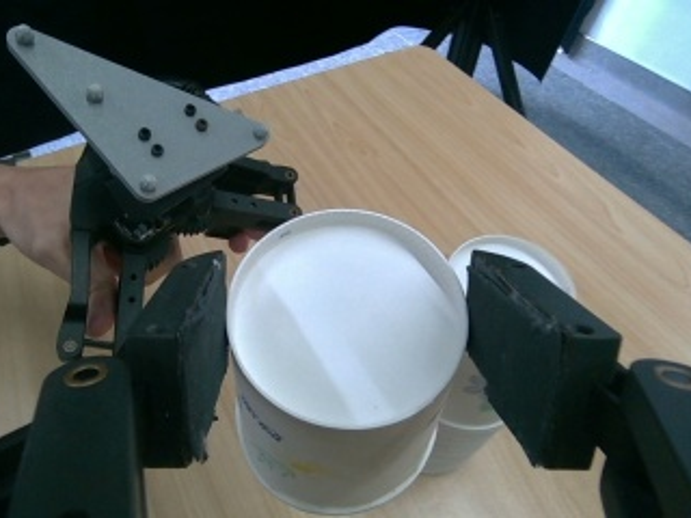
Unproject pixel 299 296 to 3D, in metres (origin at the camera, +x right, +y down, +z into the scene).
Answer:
(-0.010, 0.008, 0.101)

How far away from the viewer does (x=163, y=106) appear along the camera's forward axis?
0.167 meters

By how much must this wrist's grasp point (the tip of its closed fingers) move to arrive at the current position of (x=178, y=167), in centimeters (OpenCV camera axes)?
(-6.1, -4.0, 5.5)

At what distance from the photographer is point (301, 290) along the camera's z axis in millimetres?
102

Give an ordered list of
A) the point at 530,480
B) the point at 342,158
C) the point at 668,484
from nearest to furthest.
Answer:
the point at 668,484
the point at 530,480
the point at 342,158

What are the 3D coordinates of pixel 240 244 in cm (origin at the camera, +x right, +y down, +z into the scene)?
(-5.8, -0.8, 25.5)

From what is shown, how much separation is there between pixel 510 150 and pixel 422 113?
11.1cm

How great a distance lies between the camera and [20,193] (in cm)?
23.3

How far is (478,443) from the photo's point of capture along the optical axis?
0.266 m

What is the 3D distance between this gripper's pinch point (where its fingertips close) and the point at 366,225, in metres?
0.018

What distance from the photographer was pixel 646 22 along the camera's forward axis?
1626 millimetres

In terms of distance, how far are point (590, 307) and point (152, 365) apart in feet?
1.373

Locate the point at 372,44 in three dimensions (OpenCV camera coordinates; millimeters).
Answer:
(101, -834, 1830)

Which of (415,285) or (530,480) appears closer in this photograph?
(415,285)

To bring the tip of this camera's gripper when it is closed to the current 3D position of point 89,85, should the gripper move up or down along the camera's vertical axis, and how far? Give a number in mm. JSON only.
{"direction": "up", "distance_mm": 67}

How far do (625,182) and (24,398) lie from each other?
5.109ft

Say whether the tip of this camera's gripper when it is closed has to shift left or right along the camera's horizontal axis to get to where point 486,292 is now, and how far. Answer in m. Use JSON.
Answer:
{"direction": "right", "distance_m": 0.028}

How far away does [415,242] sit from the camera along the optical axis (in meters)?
0.113

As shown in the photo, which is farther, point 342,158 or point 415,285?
point 342,158

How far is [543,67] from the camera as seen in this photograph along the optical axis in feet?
4.745

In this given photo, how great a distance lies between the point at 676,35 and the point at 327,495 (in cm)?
195.8

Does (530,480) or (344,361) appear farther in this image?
(530,480)

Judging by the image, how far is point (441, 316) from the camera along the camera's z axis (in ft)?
0.326

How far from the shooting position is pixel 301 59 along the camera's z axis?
1433mm

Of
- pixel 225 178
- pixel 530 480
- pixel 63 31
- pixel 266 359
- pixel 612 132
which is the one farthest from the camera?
pixel 612 132

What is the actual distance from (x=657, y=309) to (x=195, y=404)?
0.446 metres

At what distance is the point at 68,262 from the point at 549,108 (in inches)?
67.74
